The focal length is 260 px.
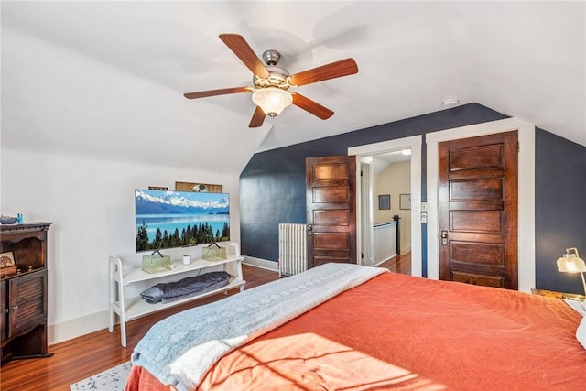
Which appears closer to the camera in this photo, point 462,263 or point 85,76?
point 85,76

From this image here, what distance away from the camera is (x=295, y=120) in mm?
3512

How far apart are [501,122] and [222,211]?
3.37 m

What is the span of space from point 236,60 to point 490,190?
2837 millimetres

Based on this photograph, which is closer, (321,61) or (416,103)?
(321,61)

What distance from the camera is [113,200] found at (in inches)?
114

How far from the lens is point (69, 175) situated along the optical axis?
2.60 metres

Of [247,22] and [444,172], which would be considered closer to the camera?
[247,22]

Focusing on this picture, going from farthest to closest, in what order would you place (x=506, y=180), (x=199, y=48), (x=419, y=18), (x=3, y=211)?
(x=506, y=180), (x=3, y=211), (x=199, y=48), (x=419, y=18)

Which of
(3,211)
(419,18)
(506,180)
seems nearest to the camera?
(419,18)

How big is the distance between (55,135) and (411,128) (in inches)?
151

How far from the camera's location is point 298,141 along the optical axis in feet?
15.0

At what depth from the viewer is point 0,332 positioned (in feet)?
6.19

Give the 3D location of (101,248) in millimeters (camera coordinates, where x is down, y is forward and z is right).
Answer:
(573, 2789, -2070)

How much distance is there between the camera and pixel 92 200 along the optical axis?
2.73 meters

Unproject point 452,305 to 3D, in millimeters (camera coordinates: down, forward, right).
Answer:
(657, 1545, 955)

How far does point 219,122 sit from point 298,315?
251 cm

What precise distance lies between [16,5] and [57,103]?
85 cm

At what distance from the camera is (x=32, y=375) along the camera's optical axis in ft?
6.47

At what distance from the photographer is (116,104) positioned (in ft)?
7.84

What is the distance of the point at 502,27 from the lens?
1.44 m

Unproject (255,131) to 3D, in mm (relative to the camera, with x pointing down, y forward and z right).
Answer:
(-898, 3621, -532)

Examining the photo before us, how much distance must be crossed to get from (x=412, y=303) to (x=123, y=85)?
2.83 meters
